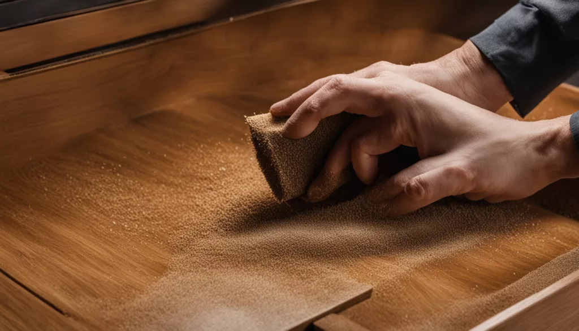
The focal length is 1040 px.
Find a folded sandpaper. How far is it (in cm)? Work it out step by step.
Pixel: (293, 154)
Edge pixels: (260, 166), (355, 117)
Span in the image = √((355 − 260)² + (166 − 117)²) = 107 px
Actual span ≈ 8.0 cm
Depth = focal length × actual span / span in the image = 1040 × 8.0 / 107 = 77.8 cm
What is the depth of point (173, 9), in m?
0.912
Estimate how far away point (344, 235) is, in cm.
75.7
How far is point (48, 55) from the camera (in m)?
0.844
